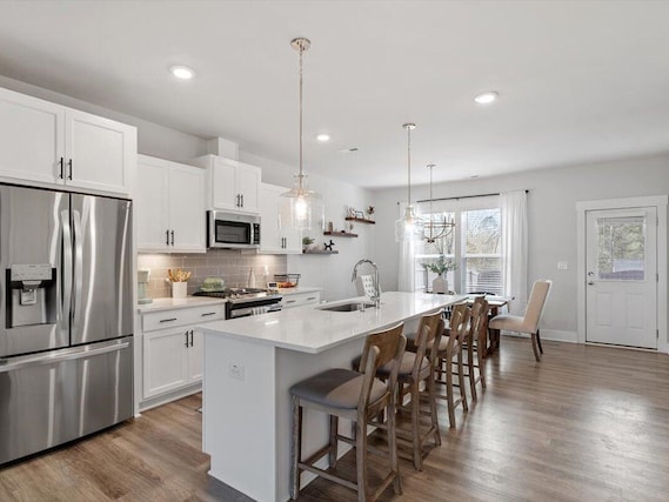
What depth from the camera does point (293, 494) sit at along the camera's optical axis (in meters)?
2.13

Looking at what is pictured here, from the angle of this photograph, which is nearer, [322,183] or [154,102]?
[154,102]

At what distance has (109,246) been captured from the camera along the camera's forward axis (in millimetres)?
2945

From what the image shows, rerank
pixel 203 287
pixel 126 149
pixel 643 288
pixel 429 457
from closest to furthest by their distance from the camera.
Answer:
1. pixel 429 457
2. pixel 126 149
3. pixel 203 287
4. pixel 643 288

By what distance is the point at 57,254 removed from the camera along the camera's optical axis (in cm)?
263

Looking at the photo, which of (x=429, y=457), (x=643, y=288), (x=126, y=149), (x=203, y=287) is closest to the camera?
(x=429, y=457)

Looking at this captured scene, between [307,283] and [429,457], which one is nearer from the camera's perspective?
[429,457]

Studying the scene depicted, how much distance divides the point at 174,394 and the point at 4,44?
9.73 feet

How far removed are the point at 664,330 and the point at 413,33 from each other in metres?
5.64

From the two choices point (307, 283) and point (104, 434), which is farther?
point (307, 283)

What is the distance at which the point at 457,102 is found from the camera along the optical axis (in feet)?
11.7

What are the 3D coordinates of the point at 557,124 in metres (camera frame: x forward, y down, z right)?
(4.17, -1.32, 2.32)

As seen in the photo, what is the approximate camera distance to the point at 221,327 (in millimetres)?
2331

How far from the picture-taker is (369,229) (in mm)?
8014

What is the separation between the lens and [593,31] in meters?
2.47

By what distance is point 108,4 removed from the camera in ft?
6.87

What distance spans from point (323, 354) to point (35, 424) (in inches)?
76.8

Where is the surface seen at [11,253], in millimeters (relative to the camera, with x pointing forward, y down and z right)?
(2405, 15, -2048)

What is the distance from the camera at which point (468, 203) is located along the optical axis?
276 inches

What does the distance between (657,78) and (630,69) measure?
349mm

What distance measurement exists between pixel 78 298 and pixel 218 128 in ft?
7.36

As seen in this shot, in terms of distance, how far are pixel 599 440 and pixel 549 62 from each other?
2.72 metres

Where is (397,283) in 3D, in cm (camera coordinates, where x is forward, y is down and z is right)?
(772, 64, 123)
